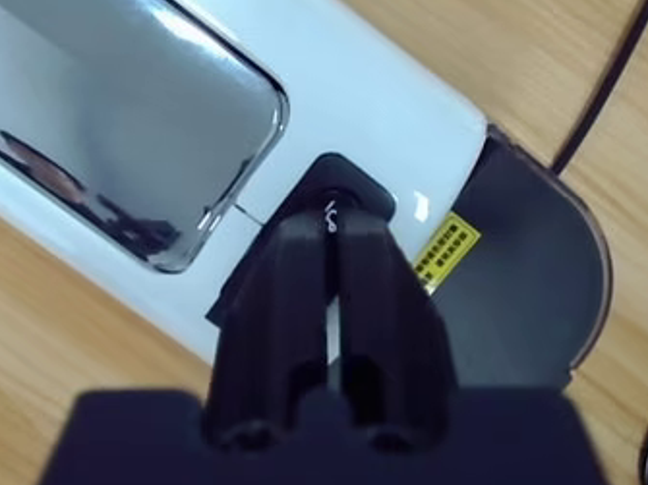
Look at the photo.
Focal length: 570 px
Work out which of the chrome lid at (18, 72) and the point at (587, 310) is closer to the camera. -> the chrome lid at (18, 72)
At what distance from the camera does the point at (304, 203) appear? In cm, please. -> 12.1 cm
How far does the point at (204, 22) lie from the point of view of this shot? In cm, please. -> 12.1 cm
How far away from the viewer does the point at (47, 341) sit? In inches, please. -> 14.4 in
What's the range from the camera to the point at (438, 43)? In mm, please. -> 318 mm
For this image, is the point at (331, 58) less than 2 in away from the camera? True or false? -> false
